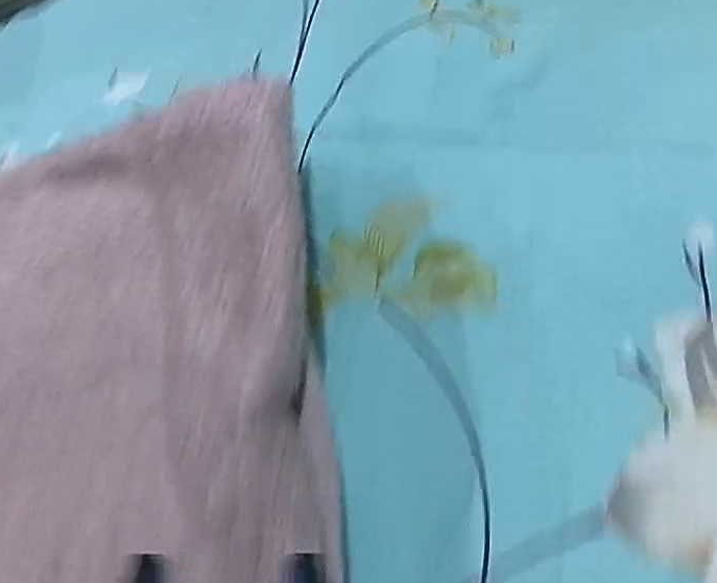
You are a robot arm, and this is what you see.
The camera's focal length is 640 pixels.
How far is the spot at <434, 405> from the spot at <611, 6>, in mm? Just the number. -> 179
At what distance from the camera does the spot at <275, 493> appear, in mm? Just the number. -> 146
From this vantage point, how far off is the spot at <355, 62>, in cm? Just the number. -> 25.7
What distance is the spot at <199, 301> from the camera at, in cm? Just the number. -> 18.2
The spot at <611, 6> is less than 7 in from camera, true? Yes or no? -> No.
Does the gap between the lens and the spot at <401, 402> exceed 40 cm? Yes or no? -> No.
